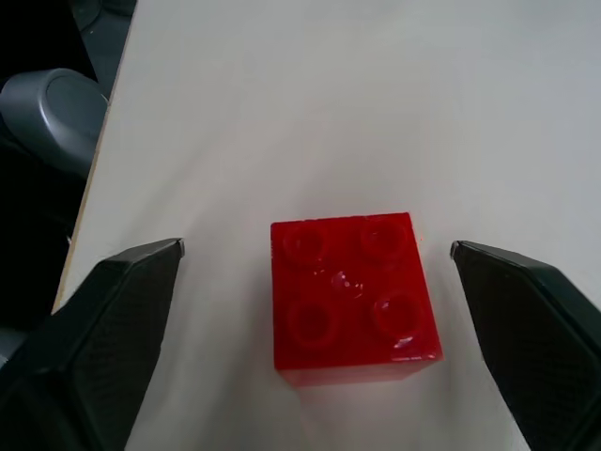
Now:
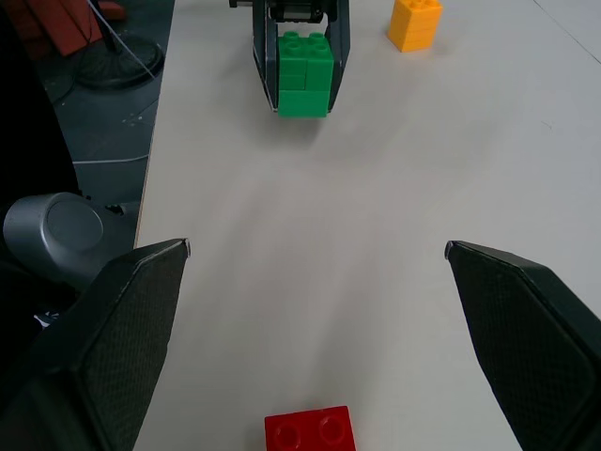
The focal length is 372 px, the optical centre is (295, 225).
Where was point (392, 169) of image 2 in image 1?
out of view
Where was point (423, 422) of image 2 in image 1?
hidden
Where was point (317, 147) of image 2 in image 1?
out of view
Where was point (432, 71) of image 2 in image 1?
out of view
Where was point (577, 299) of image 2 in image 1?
on the gripper
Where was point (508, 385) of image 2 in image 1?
on the gripper
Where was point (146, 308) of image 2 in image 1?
on the gripper
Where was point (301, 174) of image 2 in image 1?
out of view
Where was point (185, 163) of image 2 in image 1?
out of view
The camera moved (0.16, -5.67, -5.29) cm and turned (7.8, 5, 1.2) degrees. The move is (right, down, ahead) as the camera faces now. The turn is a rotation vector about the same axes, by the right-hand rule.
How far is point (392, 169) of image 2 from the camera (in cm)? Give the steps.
Match in image 1: out of view, so can't triangulate
Depth by eye: about 24.3 cm
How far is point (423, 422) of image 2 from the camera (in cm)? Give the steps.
Match in image 1: hidden, so can't triangulate
Depth by eye: about 15.5 cm
